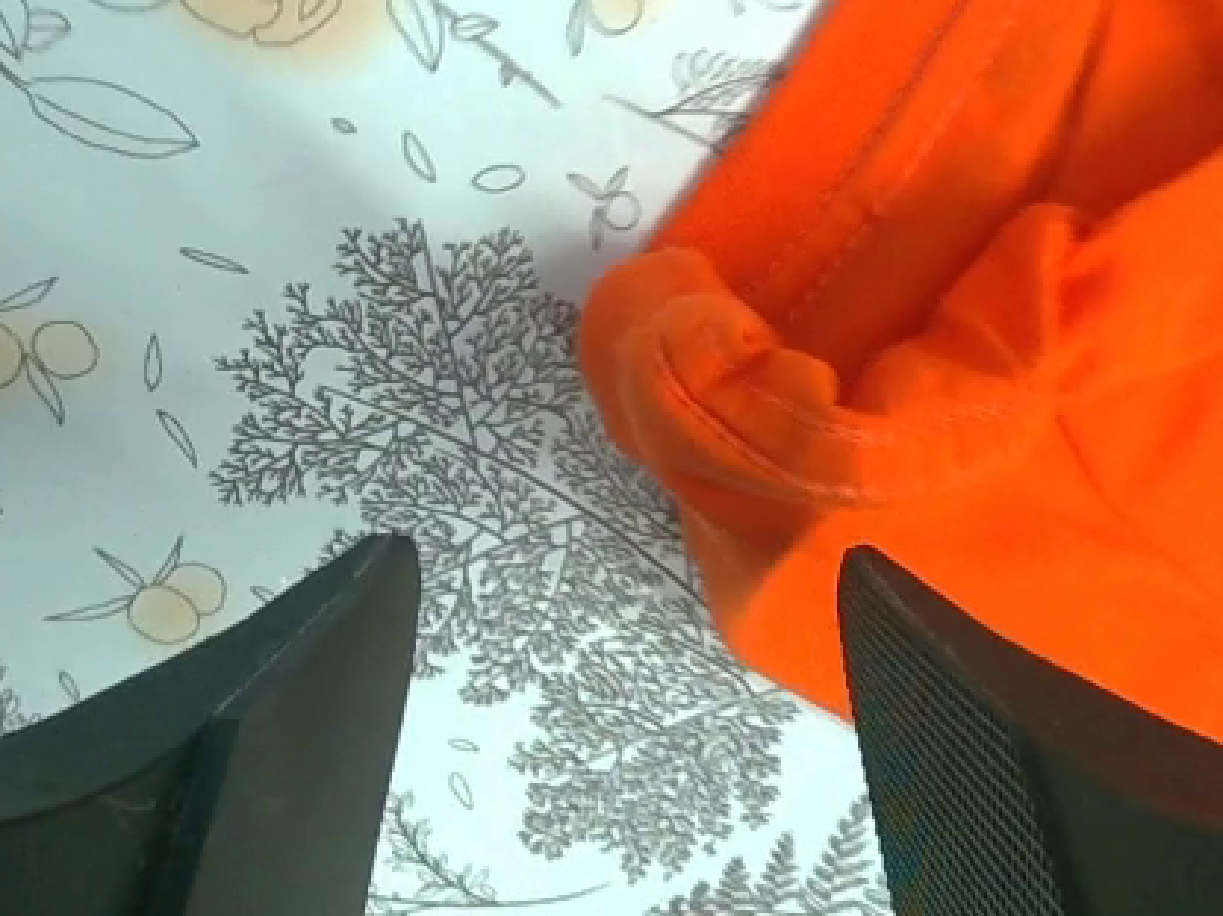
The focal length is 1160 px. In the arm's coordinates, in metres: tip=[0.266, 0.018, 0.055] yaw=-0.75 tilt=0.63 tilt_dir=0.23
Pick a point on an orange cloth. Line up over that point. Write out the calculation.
Orange cloth: pixel (1133, 284)
Where the gripper would land: (520, 451)
Offset right in the image ~ 0.090 m
Offset up in the image ~ 0.028 m
Image right, in the arm's axes = (cos(yaw), sin(yaw)) = (cos(-0.75), sin(-0.75)) = (0.732, -0.682)
Image up, in the arm's axes = (-sin(yaw), cos(yaw)) = (0.682, 0.732)
Move = offset right * image right + offset up * image up = 0.090 * (0.732, -0.682) + 0.028 * (0.682, 0.732) = (0.085, -0.041) m
New position = tip + move = (0.266, 0.018) + (0.085, -0.041) = (0.351, -0.023) m
Distance to move = sqrt(0.085**2 + (-0.041)**2) = 0.094 m
Lined up to begin with (within 0.02 m)? 0.094 >= 0.02, so no
